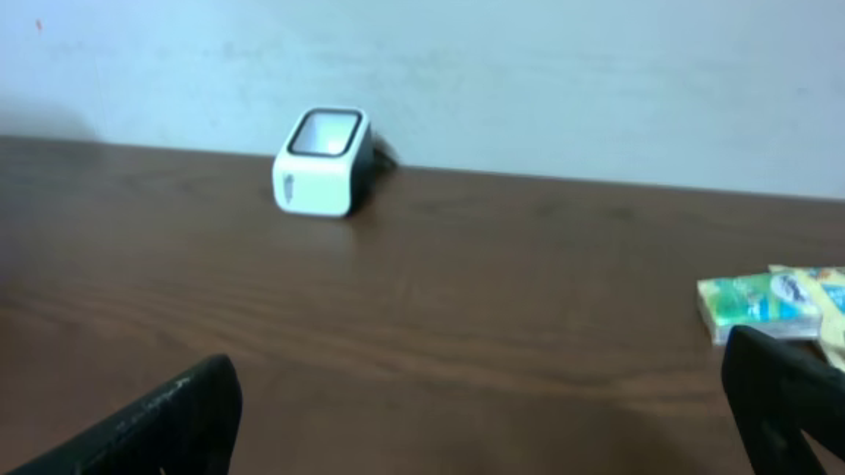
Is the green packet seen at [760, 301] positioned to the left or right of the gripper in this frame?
I'd say right.

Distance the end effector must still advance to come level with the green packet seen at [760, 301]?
Something like 0.231 m.

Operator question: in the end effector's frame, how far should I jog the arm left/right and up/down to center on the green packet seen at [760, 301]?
You'd move 0.225 m to the right and 0.144 m down.

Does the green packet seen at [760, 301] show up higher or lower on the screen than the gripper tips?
In the frame, the green packet seen at [760, 301] appears higher than the gripper tips.

